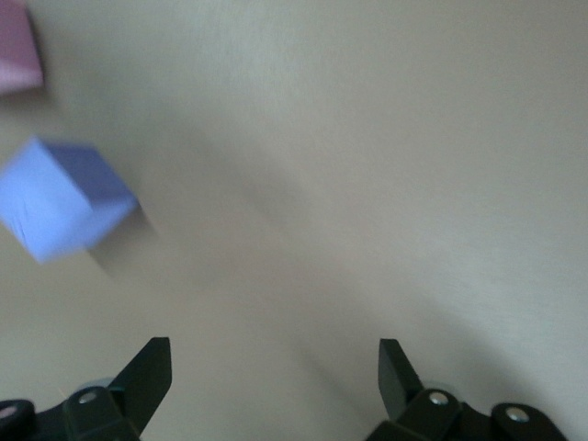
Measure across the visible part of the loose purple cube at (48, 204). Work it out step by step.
True span ~ 8.3 cm
Opposite edges: (15, 234), (102, 158)
Apparent span = sqrt((102 - 15)**2 + (234 - 158)**2) = 116 px
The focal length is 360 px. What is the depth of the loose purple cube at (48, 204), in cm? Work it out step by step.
Depth = focal length * true span / apparent span = 360 * 8.3 / 116 = 25.8 cm
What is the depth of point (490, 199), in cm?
27.0
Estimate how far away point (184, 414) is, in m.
0.323
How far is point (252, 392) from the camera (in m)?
0.314
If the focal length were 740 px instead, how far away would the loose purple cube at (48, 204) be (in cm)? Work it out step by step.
Depth = focal length * true span / apparent span = 740 * 8.3 / 116 = 52.9 cm
